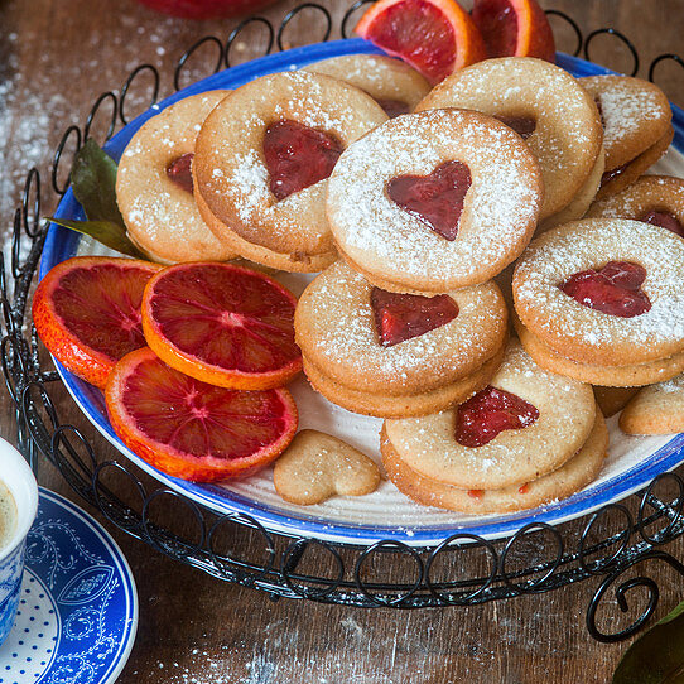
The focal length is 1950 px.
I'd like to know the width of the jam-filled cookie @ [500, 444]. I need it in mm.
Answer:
58
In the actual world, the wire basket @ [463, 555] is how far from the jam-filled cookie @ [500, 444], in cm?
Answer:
5.5
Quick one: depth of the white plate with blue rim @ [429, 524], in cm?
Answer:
51.3
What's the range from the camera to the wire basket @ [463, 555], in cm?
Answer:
55.1
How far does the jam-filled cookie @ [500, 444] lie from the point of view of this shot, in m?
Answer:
0.513
